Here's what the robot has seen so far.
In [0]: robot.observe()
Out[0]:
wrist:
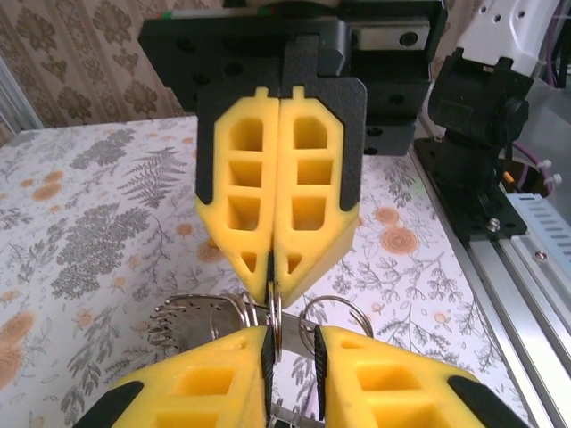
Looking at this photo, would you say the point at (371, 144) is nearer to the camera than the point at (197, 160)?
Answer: No
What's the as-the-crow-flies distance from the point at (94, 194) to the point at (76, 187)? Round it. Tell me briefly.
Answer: Approximately 4 cm.
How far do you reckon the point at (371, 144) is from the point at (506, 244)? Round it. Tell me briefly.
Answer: Looks like 28 cm.
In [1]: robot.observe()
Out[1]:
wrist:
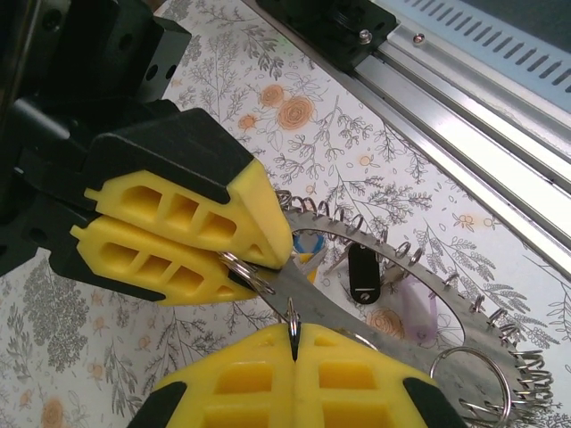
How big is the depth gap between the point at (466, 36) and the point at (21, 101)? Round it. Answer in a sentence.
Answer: The point at (466, 36) is farther by 22 cm.
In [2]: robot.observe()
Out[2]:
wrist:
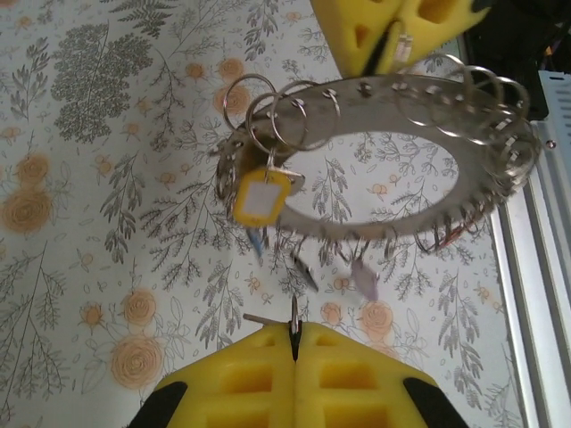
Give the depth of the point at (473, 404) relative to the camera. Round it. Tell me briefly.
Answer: 27 cm or so.
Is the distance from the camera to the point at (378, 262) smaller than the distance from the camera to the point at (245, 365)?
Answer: No
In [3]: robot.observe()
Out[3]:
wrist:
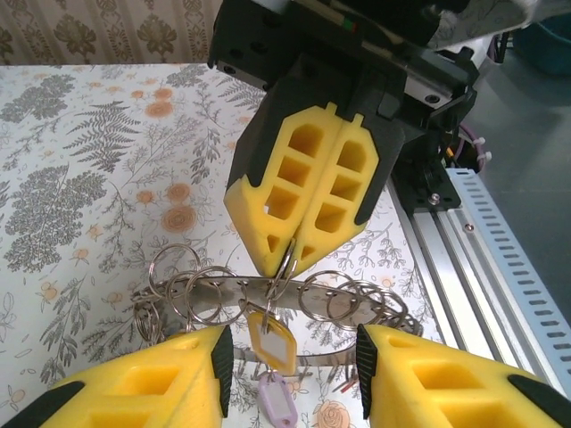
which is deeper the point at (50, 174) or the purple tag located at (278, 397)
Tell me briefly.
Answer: Farther: the point at (50, 174)
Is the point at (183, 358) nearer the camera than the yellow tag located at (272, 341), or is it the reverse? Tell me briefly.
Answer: The point at (183, 358), I think.
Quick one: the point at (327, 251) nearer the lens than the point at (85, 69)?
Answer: Yes
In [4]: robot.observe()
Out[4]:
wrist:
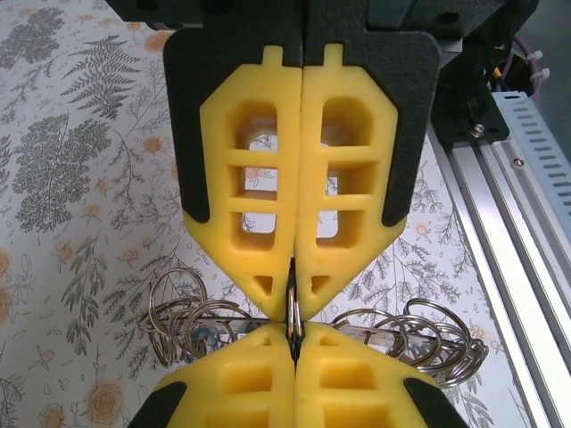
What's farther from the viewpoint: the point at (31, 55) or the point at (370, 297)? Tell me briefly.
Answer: The point at (31, 55).
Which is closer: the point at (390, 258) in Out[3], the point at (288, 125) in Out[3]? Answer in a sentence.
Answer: The point at (288, 125) in Out[3] is in front.
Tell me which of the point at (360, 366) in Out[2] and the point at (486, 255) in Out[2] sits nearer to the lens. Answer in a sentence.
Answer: That would be the point at (360, 366) in Out[2].
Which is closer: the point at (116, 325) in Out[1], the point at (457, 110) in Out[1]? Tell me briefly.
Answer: The point at (457, 110) in Out[1].
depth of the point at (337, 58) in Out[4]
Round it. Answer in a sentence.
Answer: The point at (337, 58) in Out[4] sits about 7 cm away.
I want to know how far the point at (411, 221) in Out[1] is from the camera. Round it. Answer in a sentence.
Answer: The depth is 27 cm.
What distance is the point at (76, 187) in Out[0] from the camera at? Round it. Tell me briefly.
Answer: Approximately 51 cm.
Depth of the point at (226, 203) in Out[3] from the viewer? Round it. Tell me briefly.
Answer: Maybe 14 cm.
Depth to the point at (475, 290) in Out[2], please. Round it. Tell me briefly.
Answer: 31 cm, roughly.
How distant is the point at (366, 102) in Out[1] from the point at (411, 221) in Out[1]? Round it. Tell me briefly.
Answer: Somewhere around 13 cm.
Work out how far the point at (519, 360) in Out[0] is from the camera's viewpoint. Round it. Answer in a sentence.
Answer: The camera is 27 cm from the point at (519, 360) in Out[0].
